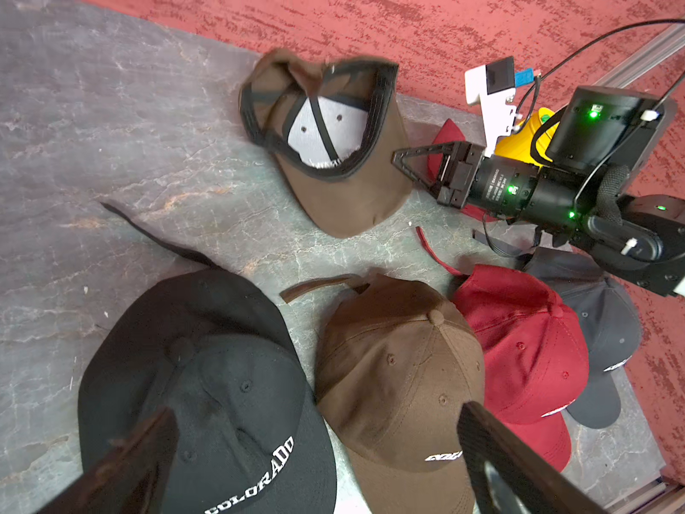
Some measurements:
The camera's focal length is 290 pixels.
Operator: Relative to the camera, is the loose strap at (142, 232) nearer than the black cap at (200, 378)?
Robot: no
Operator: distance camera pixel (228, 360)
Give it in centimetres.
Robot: 19.7
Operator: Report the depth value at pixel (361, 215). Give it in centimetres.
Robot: 41.2
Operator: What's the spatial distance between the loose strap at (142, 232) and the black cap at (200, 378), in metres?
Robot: 0.190
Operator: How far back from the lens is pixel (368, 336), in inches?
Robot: 11.1
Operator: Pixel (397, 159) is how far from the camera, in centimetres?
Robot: 39.3
